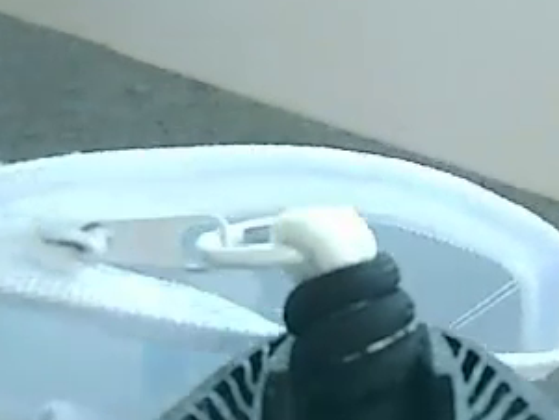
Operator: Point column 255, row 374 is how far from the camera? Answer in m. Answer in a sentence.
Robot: It's roughly 0.126 m from the lens.
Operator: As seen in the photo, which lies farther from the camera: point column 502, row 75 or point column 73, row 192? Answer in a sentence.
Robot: I think point column 502, row 75.
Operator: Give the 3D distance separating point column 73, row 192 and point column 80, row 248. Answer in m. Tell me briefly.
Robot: Estimated: 0.012 m.
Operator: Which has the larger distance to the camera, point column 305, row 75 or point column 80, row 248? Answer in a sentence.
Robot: The farther one is point column 305, row 75.
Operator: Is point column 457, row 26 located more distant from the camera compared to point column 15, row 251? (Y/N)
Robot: Y
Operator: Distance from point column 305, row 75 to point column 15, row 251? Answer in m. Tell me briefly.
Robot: Looks like 0.428 m.
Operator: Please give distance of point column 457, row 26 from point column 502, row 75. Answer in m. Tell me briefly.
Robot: Best guess: 0.043 m.
